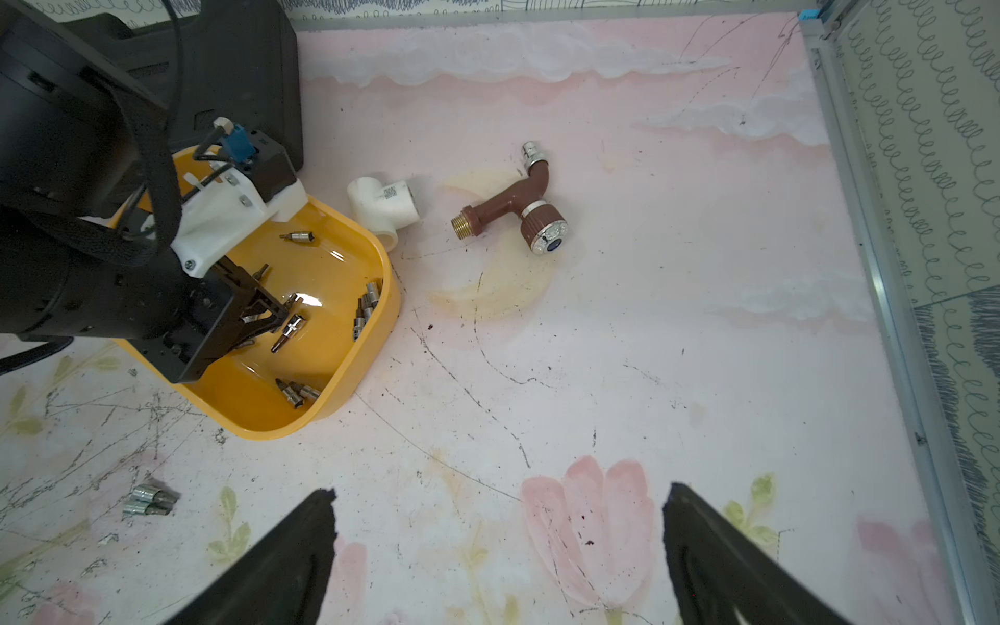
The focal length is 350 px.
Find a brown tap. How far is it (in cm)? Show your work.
Position in the image: (543, 224)
Edges: (499, 193), (556, 248)
Size in pixels = √((556 - 499)² + (248 - 193)²) = 79 px
True size ≈ 7.2 cm
Depth = focal length · true size / size in pixels = 350 · 7.2 / 79 = 31.9 cm
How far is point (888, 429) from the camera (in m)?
0.28
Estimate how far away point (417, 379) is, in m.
0.31
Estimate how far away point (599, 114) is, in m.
0.37
